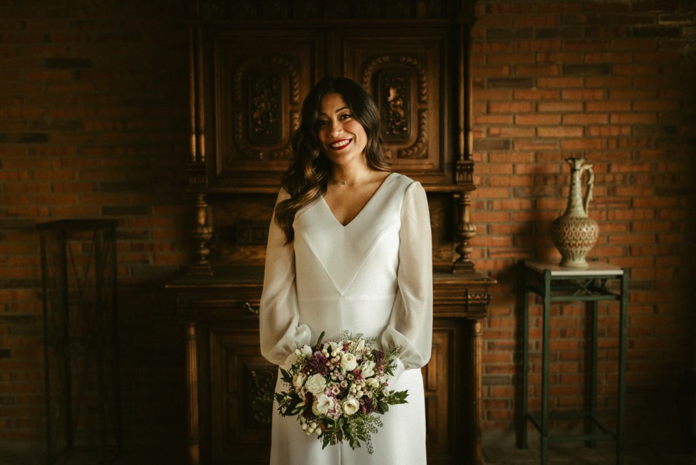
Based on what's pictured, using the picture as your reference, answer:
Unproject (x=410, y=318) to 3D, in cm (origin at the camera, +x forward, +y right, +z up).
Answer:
(169, 20, -27)

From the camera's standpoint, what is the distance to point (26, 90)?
10.8 feet

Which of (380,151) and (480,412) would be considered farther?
(480,412)

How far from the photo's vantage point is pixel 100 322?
3146mm

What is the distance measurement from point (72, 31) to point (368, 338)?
2.81 metres

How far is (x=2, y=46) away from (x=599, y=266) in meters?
3.80

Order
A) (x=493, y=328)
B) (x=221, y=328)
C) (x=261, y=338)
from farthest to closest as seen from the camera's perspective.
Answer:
(x=493, y=328) → (x=221, y=328) → (x=261, y=338)

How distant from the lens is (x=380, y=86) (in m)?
2.98

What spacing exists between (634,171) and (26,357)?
4010 millimetres

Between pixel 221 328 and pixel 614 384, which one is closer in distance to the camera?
pixel 221 328

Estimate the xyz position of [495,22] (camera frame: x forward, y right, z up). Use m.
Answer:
(3.29, 0.91, 1.29)

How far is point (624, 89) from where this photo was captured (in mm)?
3320

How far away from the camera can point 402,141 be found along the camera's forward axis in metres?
3.00

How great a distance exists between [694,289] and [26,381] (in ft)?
14.0

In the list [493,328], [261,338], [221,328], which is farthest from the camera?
[493,328]

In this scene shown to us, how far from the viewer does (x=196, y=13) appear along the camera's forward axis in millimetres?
2895

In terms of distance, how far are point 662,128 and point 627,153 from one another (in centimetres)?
26

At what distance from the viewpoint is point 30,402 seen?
3.41m

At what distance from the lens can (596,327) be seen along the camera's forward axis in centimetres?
331

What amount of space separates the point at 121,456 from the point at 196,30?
259cm

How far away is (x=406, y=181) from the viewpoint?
5.94ft

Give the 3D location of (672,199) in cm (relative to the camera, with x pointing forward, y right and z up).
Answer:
(336, 204, 21)
